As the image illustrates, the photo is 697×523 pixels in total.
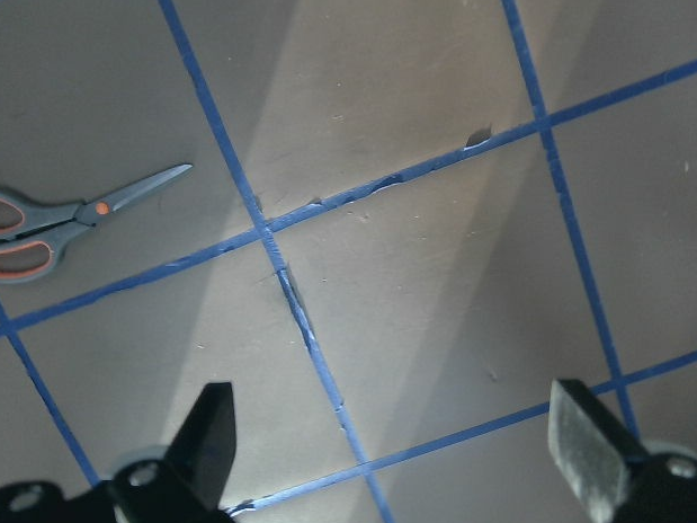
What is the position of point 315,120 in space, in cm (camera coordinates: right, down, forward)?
(-2.6, -11.1, 41.1)

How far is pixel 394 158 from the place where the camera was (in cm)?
41.7

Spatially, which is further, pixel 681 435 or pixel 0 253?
pixel 681 435

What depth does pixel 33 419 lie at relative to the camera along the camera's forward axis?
1.554ft

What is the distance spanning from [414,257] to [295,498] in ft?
0.83

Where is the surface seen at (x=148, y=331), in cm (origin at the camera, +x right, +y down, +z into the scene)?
(-17.2, 6.0, 45.3)

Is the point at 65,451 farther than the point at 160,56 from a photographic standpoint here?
Yes

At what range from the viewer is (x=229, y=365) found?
0.46m

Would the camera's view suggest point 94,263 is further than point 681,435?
No

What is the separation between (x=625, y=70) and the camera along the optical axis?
400 millimetres

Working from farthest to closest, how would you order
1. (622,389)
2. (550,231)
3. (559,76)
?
(622,389) → (550,231) → (559,76)

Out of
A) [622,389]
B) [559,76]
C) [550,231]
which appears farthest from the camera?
[622,389]

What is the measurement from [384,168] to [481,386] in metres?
0.21

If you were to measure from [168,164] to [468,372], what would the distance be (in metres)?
0.31

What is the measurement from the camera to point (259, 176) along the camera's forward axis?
42.2 centimetres

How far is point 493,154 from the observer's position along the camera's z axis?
16.38 inches

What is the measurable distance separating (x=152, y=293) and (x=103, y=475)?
0.606ft

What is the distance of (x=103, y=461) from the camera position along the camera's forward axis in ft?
1.58

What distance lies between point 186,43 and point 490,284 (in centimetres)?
30.8

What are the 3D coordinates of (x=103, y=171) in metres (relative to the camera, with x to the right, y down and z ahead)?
(-0.197, -0.072, 0.423)

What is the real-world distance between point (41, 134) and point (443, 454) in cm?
43.3

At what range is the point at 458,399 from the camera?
1.525ft

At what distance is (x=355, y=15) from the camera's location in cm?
39.4
